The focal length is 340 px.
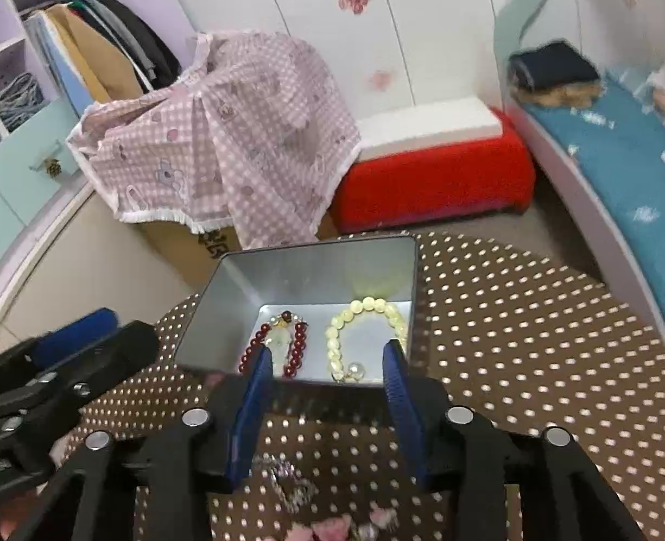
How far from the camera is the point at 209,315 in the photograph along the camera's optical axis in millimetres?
223

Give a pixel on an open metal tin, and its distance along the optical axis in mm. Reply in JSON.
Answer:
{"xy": [308, 271], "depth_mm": 235}

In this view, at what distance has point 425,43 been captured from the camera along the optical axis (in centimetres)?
105.2

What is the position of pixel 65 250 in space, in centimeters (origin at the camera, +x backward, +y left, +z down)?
(-65.5, 67.5, -5.3)

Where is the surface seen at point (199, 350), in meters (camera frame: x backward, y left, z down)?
(-0.208, 0.089, 0.054)

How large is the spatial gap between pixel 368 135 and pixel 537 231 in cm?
73.9

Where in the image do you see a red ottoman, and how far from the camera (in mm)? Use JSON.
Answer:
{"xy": [433, 178], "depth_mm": 1111}

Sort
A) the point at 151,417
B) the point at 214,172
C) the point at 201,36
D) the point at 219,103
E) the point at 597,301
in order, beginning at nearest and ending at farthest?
the point at 597,301 < the point at 151,417 < the point at 219,103 < the point at 214,172 < the point at 201,36

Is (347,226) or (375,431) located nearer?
(375,431)

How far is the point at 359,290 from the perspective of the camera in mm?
240

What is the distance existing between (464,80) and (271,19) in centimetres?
80.5

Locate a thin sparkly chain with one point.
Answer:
(289,480)

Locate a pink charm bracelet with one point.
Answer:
[324, 534]

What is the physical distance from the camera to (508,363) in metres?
0.186

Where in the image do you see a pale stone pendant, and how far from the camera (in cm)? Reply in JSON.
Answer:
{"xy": [278, 339], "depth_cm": 25.2}

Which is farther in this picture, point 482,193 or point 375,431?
point 482,193

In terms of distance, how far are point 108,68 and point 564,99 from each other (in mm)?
1512

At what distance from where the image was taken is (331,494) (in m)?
0.167

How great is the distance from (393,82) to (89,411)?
4.575ft

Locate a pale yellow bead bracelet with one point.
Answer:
[365,336]

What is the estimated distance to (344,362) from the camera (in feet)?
0.731

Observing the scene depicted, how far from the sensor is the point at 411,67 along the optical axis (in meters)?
1.135

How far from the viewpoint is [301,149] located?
0.921 metres
